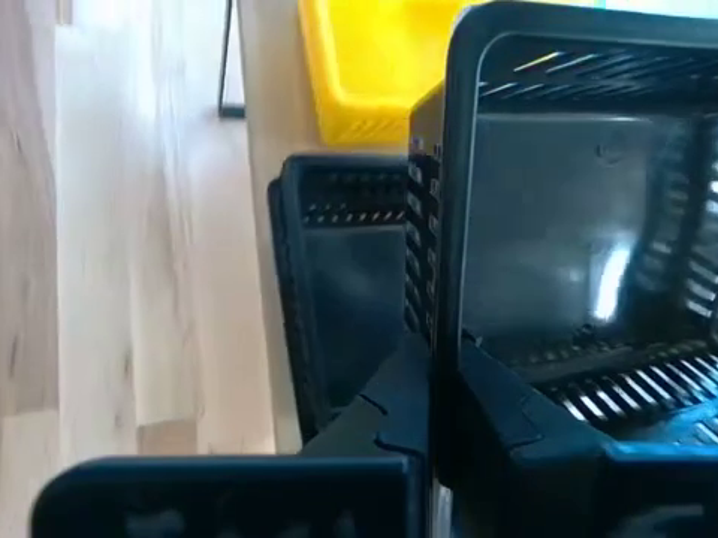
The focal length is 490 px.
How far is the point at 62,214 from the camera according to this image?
349mm

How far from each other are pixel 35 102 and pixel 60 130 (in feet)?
0.084

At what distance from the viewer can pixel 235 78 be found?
41.2 cm

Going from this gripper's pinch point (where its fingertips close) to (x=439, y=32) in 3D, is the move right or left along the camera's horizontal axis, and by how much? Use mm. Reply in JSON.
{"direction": "right", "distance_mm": 34}

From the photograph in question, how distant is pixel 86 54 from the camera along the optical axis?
0.375 m

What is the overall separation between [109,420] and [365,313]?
0.210 m

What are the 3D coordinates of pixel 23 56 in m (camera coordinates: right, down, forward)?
(-0.241, -0.153, 0.360)

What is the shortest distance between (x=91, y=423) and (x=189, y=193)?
0.575ft

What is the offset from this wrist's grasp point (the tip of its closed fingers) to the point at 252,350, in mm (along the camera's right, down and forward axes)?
(-97, 43, 265)

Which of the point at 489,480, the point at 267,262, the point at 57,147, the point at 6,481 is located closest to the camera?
the point at 489,480

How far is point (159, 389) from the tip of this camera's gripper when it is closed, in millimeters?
293

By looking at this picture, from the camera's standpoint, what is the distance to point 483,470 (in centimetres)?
7.0

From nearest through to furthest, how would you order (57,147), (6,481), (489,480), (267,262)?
(489,480) < (267,262) < (6,481) < (57,147)

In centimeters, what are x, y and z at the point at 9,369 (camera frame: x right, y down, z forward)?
(-22.3, 6.5, 32.1)

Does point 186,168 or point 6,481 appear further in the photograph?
point 186,168

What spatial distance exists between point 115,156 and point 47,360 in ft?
0.498

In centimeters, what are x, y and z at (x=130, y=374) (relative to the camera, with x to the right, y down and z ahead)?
(-15.7, 7.3, 34.3)

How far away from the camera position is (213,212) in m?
0.384

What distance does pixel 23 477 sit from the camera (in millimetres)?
312

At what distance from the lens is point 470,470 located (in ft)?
0.252

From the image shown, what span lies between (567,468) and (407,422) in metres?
0.023

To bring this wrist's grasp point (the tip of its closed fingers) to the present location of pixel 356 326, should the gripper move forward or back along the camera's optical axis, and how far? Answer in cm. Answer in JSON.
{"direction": "forward", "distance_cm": 12.9}

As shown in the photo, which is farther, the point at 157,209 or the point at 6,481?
the point at 157,209

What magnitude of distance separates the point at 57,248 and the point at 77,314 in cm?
4.8

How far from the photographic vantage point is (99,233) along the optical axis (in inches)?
13.94

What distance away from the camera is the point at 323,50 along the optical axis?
254 mm
